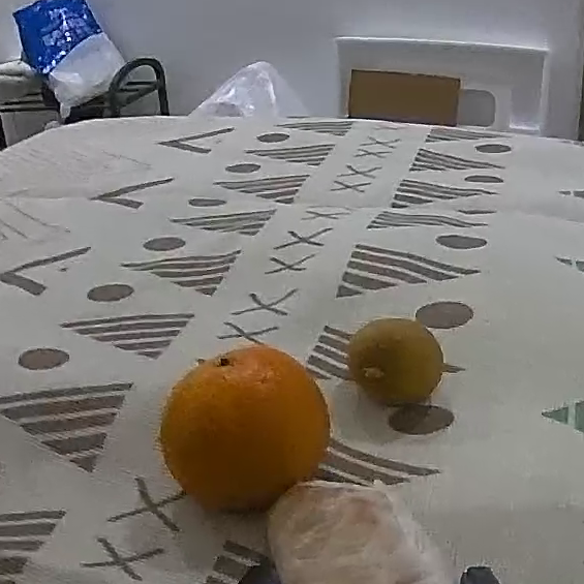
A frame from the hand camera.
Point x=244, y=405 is 1 in above the table.
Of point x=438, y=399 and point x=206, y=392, point x=206, y=392 is higher.
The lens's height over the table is 6 in.
